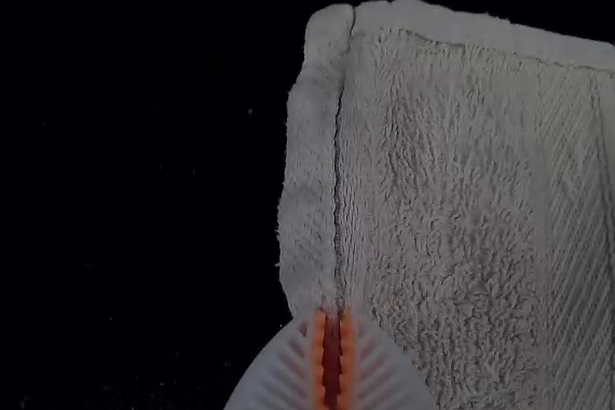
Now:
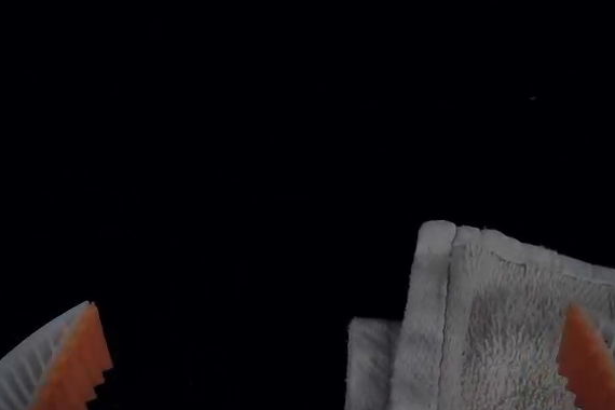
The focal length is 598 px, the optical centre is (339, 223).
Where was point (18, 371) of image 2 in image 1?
on the gripper
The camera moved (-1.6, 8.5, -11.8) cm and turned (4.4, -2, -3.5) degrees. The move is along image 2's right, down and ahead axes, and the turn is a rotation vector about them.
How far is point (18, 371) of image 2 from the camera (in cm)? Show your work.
Match in image 1: it moves with the camera, so can't triangulate
Depth ≈ 8.3 cm
